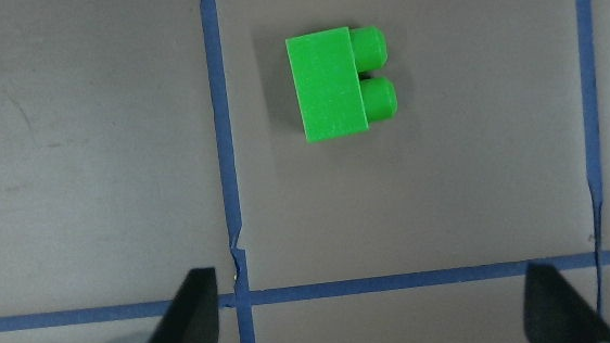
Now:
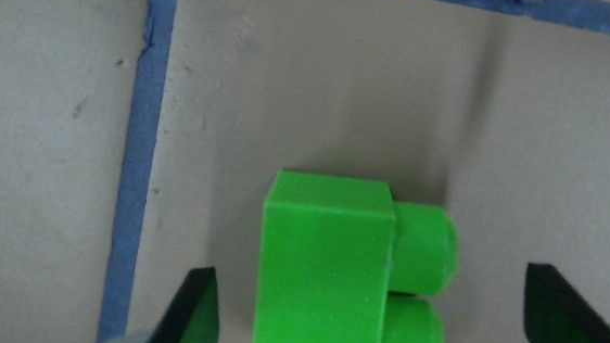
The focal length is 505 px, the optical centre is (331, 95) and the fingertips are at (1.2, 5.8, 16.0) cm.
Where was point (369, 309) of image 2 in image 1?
[350, 74]
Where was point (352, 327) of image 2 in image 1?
[345, 85]
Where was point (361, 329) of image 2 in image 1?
[350, 85]
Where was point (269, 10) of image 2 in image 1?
out of view
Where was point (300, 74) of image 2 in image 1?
out of view
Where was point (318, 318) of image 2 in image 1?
[328, 88]
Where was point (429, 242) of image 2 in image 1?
[368, 39]
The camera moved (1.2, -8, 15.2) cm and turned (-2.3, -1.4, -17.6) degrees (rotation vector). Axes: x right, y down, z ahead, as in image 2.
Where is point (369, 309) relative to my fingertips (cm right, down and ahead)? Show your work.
In image 1: (350, 74)
Lens distortion: small
Without the rotation = (350, 74) rotated by (2.3, 1.4, 17.6) degrees = (371, 63)
Shift in y = 63 − 309 = -246 px
Pixels from centre = 63 − 95 = -32 px
Depth = (focal length × move down − pixels from centre × move ahead) ÷ shift = (505 × (-8) − (-32) × 15.2) ÷ (-246) = (-4040 − (-486.4)) ÷ (-246) = -3553.6 ÷ (-246) = 14.4 cm
Right of the camera = (x − centre x) × depth ÷ focal length = (369 − 331) × 14.4 ÷ 505 = 1.1 cm
Down from the camera = (y − centre y) × depth ÷ focal length = (309 − 95) × 14.4 ÷ 505 = 6.1 cm
Offset = (right, down, depth) − fingertips = (1.1, 6.1, 14.4) − (1.2, 5.8, 16.0) = (-0.1, 0.3, -1.6) cm
Between the fingers? yes
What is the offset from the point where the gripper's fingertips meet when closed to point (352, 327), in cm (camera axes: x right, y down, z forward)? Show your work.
In image 1: (345, 85)
Lens distortion: small
Without the rotation = (345, 85) rotated by (2.3, 1.4, 17.6) degrees = (363, 72)
Shift in y = 72 − 327 = -255 px
Pixels from centre = 72 − 95 = -23 px
Depth = (focal length × move down − pixels from centre × move ahead) ÷ shift = (505 × (-8) − (-23) × 15.2) ÷ (-255) = (-4040 − (-349.6)) ÷ (-255) = -3690.4 ÷ (-255) = 14.5 cm
Right of the camera = (x − centre x) × depth ÷ focal length = (352 − 331) × 14.5 ÷ 505 = 0.6 cm
Down from the camera = (y − centre y) × depth ÷ focal length = (327 − 95) × 14.5 ÷ 505 = 6.7 cm
Offset = (right, down, depth) − fingertips = (0.6, 6.7, 14.5) − (1.2, 5.8, 16.0) = (-0.6, 0.9, -1.5) cm
Between the fingers? yes
